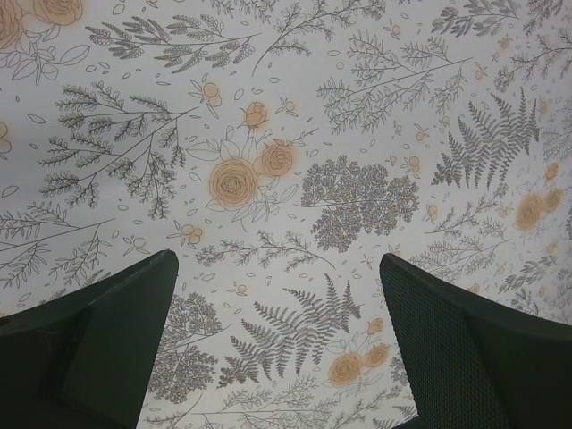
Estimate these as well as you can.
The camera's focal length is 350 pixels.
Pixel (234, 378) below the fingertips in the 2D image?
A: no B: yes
B
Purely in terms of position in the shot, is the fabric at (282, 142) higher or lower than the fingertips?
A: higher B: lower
A
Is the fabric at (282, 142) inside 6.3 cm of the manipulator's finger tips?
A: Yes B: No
B
